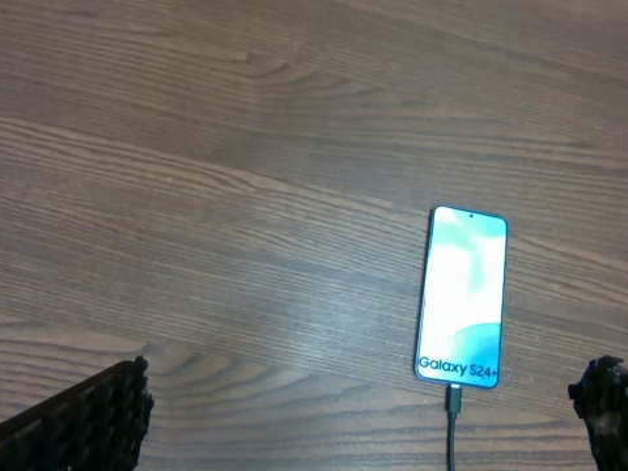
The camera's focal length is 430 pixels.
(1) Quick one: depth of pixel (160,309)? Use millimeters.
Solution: Approximately 359 mm.
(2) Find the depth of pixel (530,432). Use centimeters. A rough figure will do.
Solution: Somewhere near 35 cm.
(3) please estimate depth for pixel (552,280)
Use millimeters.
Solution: Estimated at 389 mm.
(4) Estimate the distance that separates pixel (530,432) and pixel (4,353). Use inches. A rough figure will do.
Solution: approx 17 in
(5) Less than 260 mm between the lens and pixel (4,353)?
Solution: No
